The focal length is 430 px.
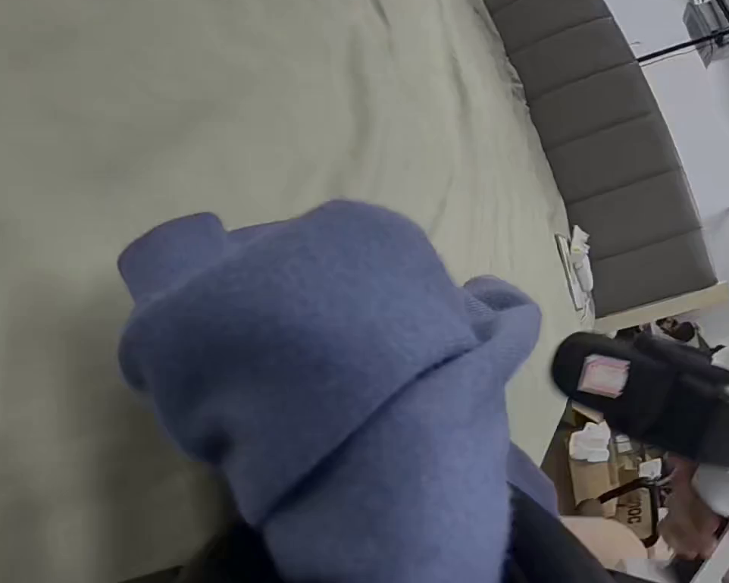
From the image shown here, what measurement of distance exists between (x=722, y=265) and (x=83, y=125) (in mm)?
7694

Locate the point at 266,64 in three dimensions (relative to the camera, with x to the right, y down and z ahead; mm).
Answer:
(-46, -101, 174)

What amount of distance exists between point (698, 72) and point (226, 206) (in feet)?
26.075

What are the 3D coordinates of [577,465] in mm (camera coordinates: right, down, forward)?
(894, 757, 1603)

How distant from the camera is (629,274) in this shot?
983 mm

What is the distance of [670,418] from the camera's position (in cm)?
17.4

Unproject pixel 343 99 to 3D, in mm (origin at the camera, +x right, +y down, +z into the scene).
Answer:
(-13, -107, 225)

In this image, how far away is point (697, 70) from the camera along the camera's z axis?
4.881 metres

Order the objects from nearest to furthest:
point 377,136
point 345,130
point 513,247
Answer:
point 345,130, point 377,136, point 513,247

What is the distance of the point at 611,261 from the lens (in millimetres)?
1003

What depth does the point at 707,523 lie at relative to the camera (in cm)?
19.4

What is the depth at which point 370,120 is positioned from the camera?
0.801 ft

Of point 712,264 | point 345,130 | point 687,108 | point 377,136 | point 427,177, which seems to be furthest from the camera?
point 687,108

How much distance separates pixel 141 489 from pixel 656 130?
1223 mm

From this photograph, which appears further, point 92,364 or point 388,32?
point 388,32

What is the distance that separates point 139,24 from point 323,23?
14.2 centimetres

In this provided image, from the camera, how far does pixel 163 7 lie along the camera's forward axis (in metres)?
0.128

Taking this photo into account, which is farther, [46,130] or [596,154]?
[596,154]

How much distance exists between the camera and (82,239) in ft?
0.308

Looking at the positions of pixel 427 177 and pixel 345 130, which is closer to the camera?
pixel 345 130

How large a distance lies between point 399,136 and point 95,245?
22.1cm

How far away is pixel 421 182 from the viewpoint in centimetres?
28.5

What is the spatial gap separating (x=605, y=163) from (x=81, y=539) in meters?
1.202
